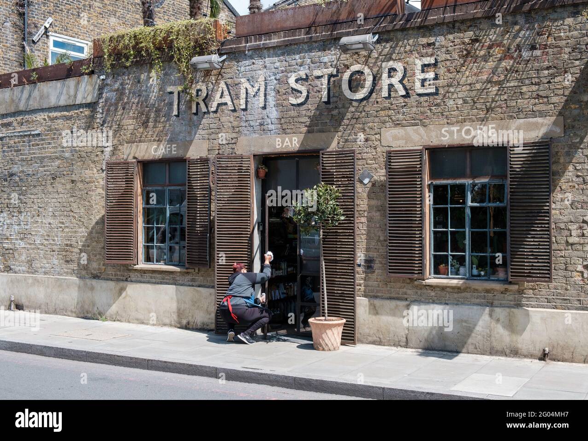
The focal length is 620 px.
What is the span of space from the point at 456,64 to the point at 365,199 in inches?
100

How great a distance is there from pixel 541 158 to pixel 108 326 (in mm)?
8524

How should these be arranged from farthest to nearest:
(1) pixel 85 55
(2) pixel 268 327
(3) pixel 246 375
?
1. (1) pixel 85 55
2. (2) pixel 268 327
3. (3) pixel 246 375

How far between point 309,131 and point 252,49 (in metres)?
1.97

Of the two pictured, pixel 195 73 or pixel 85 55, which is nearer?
pixel 195 73

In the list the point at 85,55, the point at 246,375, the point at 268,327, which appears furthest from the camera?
the point at 85,55

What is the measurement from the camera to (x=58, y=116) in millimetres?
13733

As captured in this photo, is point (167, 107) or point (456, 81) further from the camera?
point (167, 107)

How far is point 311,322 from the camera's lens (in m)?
10.1

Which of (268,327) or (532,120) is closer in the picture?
(532,120)

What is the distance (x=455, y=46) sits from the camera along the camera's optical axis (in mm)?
9641

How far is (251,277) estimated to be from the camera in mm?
10623

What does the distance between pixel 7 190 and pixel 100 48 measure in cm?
414

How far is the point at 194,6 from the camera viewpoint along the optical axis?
48.2 ft

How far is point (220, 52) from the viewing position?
1170cm

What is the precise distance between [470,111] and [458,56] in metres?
0.88

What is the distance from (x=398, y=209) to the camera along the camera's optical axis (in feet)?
32.6

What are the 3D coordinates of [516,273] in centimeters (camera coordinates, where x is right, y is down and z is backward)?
(322, 77, -905)

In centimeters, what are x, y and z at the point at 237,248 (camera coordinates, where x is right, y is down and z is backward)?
(-103, 51, -1131)

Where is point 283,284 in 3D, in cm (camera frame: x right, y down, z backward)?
(-20, 123, -1194)

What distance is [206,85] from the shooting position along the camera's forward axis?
38.8 ft

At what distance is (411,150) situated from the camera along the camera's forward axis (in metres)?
9.85
